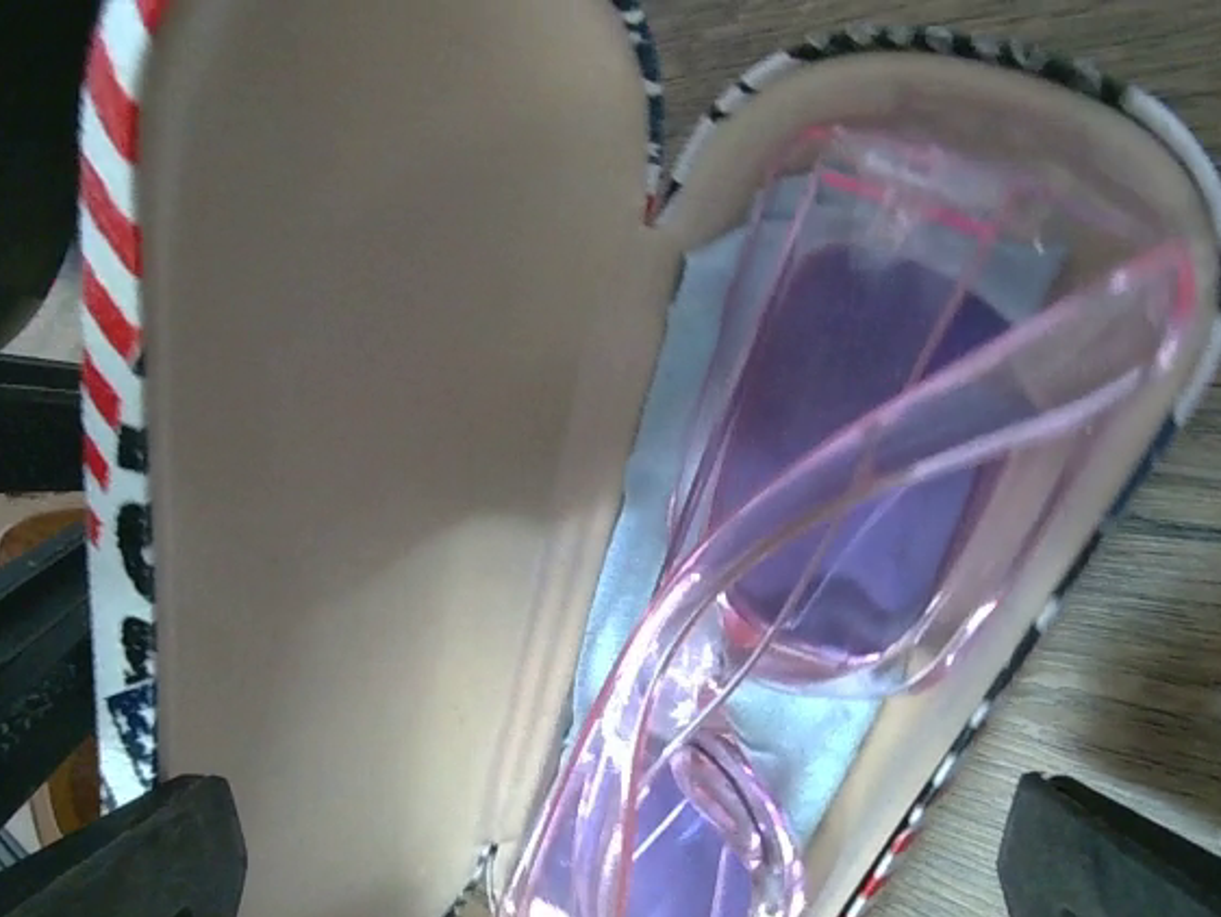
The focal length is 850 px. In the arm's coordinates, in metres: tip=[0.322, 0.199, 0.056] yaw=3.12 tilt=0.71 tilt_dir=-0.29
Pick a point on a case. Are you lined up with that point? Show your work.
Case: at (387, 233)
Going straight down, the gripper lands at: (778, 713)
Offset right in the picture: about -0.025 m
Offset up in the picture: about 0.063 m
Picture right, in the arm's axes = (cos(yaw), sin(yaw)) = (cos(3.12), sin(3.12)) = (-1.000, 0.022)
Picture up, in the arm's axes = (-sin(yaw), cos(yaw)) = (-0.022, -1.000)
Move = offset right * picture right + offset up * picture up = -0.025 * (-1.000, 0.022) + 0.063 * (-0.022, -1.000) = (0.024, -0.064) m
Target = tip + move = (0.322, 0.199) + (0.024, -0.064) = (0.346, 0.135) m
Length of the move = sqrt(0.024^2 + (-0.064)^2) = 0.068 m
Lined up (within 0.02 m)? 0.068 >= 0.02, so no
